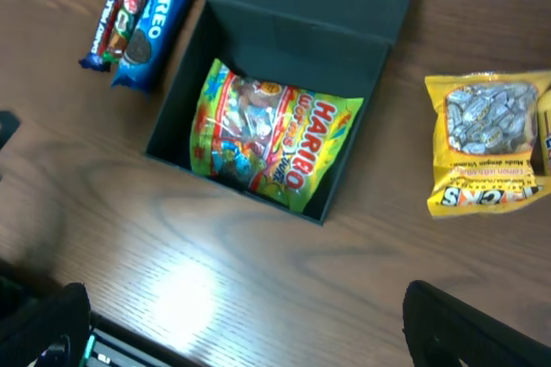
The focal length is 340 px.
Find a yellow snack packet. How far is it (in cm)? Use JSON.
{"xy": [485, 103], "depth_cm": 32.2}
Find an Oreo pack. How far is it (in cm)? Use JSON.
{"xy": [151, 41], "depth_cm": 41.0}
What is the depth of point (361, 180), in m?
0.376
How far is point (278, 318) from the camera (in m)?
0.381
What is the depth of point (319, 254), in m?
0.378
